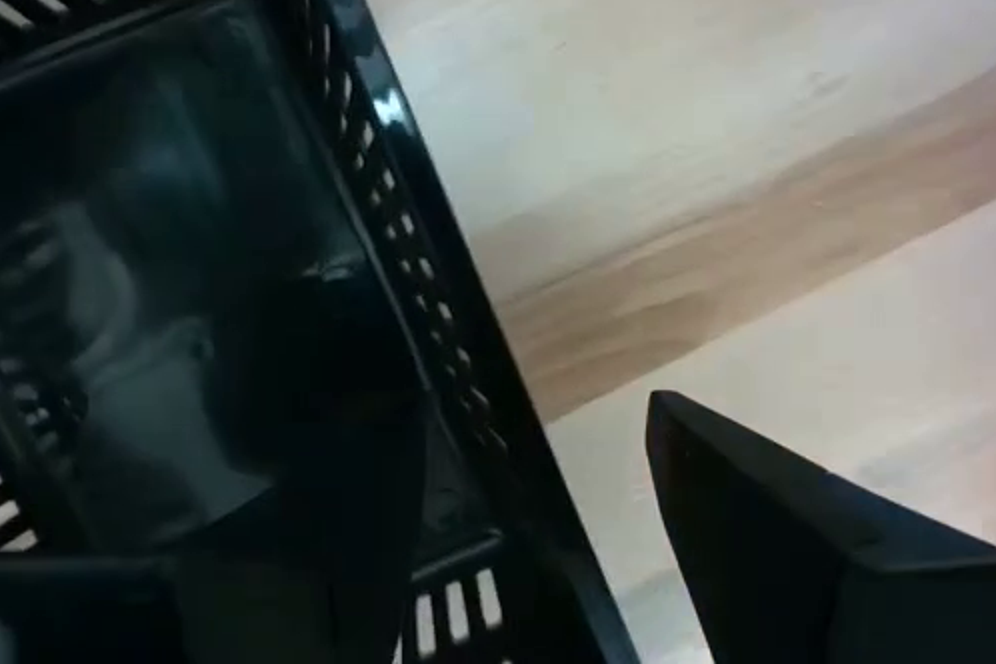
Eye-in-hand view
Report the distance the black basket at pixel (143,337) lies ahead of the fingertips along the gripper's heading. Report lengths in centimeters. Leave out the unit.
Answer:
3.4
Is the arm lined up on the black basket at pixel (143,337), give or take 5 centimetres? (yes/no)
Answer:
No
